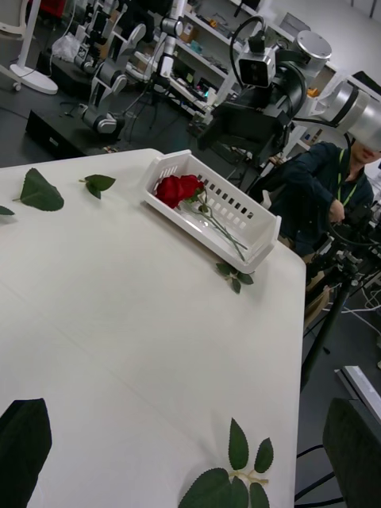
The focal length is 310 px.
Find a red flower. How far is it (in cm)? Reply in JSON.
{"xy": [171, 191], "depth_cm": 83.0}
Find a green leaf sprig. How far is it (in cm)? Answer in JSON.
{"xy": [212, 487], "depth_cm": 36.0}
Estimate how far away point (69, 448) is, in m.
0.324
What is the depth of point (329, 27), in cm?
457.9
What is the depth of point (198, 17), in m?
5.325
